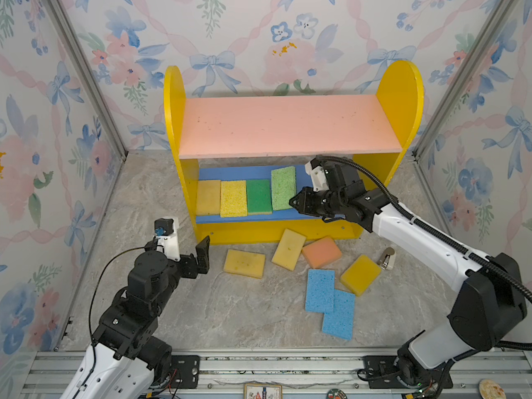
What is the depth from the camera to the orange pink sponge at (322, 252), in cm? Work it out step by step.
Opposite edges: (308, 259), (337, 244)
Physical size ≈ 9.8 cm
Size in pixels = √((337 - 308)² + (259 - 244)²) = 33 px
Focal length ≈ 310 px
Distance from the camera = focal length · physical size / size in pixels = 310 · 9.8 / 33 = 92.1 cm
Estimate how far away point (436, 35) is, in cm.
91.6
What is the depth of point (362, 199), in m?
0.610
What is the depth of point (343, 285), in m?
0.893
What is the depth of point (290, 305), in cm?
86.4
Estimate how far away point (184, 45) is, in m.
0.937
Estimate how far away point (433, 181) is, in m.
1.193
